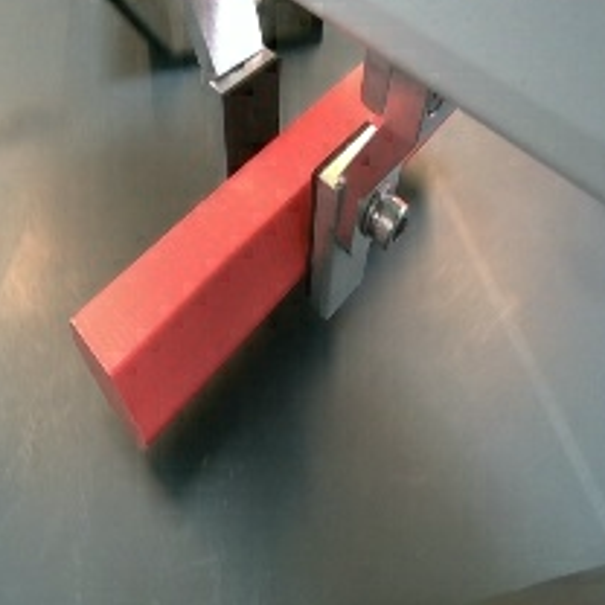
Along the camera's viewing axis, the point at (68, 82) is 22.2 cm out.
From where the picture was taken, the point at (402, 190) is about 18.9 cm away.
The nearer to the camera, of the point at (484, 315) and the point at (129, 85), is the point at (484, 315).
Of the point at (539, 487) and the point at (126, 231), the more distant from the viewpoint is the point at (126, 231).
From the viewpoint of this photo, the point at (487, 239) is 17.7 cm away.
